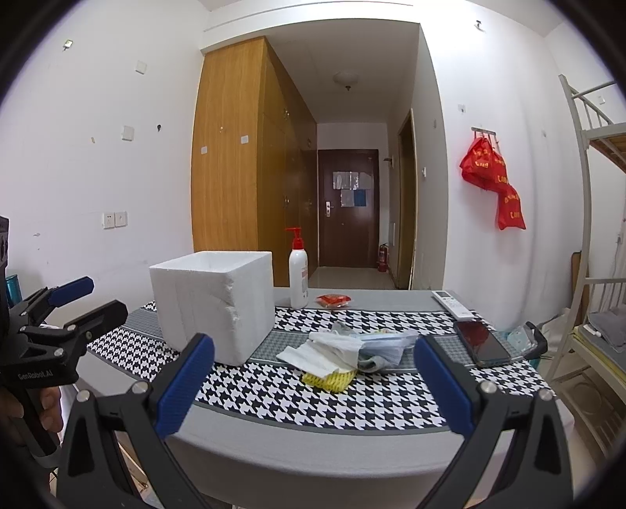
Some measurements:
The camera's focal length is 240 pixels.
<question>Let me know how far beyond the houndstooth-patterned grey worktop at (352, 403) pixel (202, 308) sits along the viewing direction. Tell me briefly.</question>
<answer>2.4 inches more distance.</answer>
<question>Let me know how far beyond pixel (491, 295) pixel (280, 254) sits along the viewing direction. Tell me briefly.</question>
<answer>33.8 inches more distance.</answer>
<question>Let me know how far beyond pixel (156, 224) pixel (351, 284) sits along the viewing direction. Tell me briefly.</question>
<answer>74.5 inches more distance.</answer>
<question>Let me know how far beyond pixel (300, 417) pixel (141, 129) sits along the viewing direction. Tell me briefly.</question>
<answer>31.0 inches more distance.</answer>
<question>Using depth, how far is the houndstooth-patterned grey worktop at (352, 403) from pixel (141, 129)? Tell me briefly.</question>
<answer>~68.0 inches</answer>
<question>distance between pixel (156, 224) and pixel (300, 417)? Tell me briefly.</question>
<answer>About 61.6 inches, straight-line.</answer>
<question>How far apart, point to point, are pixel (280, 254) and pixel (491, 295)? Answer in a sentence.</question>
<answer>It's about 70.5 inches.</answer>
